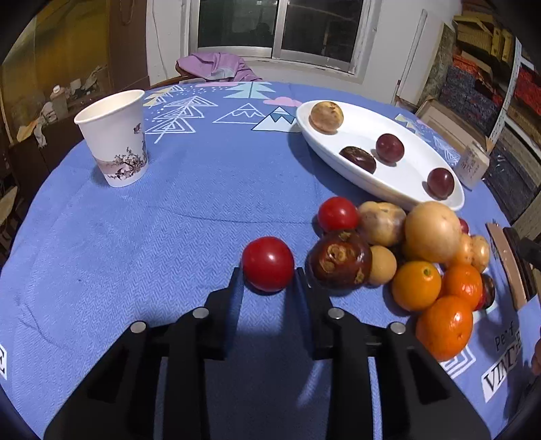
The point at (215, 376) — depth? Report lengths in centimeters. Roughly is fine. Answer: 9 cm
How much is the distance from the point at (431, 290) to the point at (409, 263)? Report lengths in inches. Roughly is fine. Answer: 1 in
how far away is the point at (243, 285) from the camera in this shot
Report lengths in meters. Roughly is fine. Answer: 0.12 m
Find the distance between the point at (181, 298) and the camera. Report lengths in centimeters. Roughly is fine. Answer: 12 cm
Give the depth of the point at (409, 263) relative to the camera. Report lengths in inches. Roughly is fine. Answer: 5 in
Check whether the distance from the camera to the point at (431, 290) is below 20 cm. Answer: Yes
